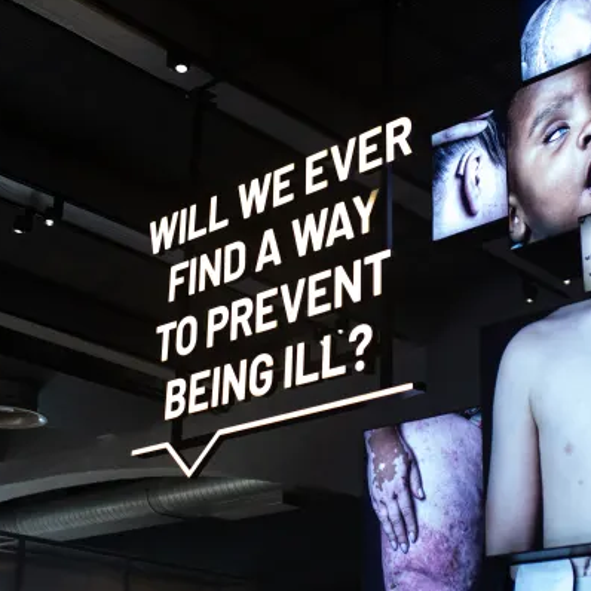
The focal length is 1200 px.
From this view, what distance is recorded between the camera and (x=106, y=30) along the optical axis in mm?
6457

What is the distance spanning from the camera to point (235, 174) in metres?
8.17

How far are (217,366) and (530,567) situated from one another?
1.79 meters

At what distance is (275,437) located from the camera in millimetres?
11041

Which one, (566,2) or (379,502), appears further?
(379,502)

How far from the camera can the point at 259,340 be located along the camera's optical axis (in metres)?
5.69

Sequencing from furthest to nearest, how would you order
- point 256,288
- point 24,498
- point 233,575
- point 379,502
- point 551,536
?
point 24,498 → point 233,575 → point 256,288 → point 379,502 → point 551,536

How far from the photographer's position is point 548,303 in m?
9.28

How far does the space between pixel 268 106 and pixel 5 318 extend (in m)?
3.71

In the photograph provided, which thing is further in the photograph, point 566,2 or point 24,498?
point 24,498

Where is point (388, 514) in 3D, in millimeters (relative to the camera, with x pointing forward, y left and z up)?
(7794, -603, -1422)

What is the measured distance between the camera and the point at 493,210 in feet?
20.1

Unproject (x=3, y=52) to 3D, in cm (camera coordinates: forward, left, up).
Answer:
(700, 170, 141)

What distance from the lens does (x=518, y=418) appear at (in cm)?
560

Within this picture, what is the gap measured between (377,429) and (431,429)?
450mm

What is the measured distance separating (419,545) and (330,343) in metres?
2.66

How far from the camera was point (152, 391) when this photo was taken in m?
11.2

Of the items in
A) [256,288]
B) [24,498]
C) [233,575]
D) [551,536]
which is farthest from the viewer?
[24,498]

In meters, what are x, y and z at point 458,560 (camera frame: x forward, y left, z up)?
(7.44, -1.01, -1.64)

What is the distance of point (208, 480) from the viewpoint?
11923 mm

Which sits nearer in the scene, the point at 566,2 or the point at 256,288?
the point at 566,2

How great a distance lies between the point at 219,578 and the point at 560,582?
21.7ft

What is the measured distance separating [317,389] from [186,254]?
4.47 meters
